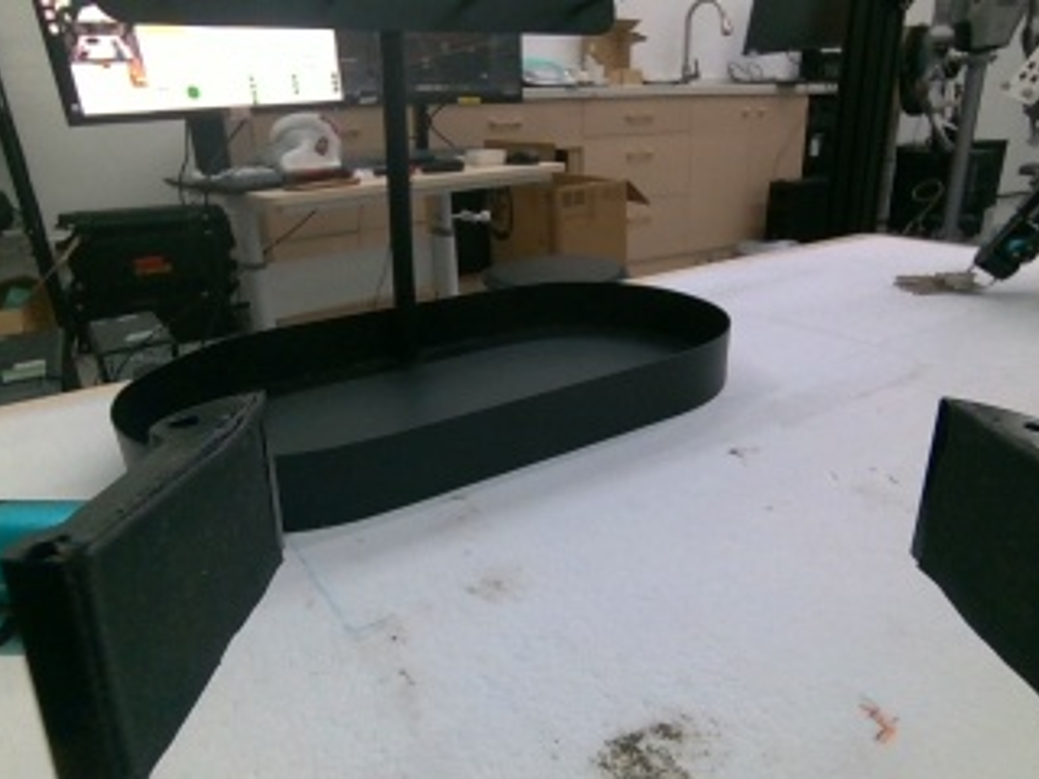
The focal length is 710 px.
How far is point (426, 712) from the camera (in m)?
0.17
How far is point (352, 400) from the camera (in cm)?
35.5
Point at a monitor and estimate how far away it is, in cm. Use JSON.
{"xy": [137, 73], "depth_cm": 141.8}
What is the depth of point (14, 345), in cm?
146.3
